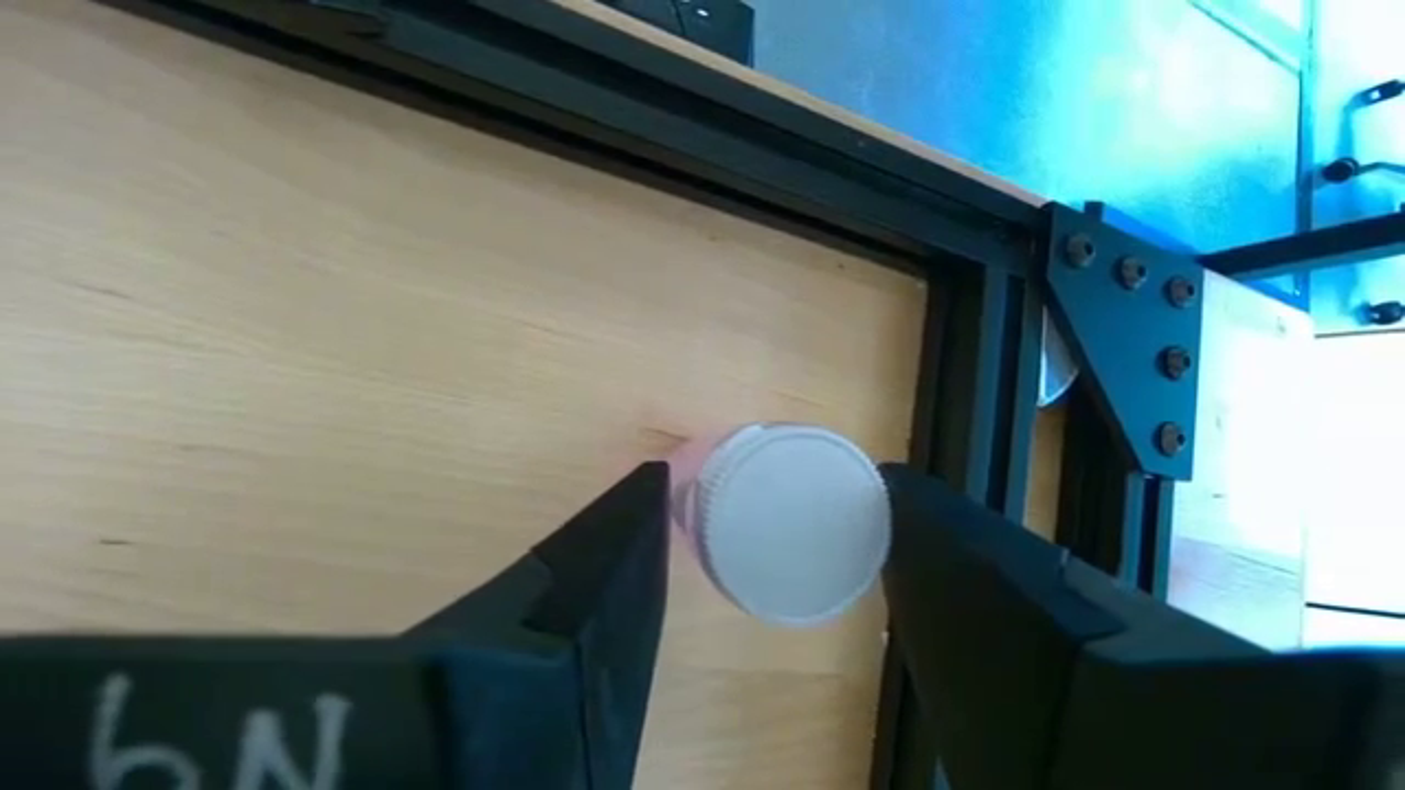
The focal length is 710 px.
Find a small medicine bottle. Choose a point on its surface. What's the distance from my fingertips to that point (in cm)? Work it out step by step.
Where the fingertips would meet: pixel (767, 514), depth ≈ 10.9 cm
Small medicine bottle: pixel (789, 523), depth ≈ 9.2 cm
Ahead = object depth − fingertip depth = 9.2 − 10.9 = -1.7 cm
Right of the fingertips ≈ 0.1 cm
Down from the fingertips ≈ -0.2 cm
Distance = √(ahead² + right² + down²) = √((-1.7)² + 0.1² + (-0.2)²) = 1.7 cm
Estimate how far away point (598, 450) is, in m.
0.152
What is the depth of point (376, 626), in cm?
13.0
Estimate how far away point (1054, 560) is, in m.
0.077
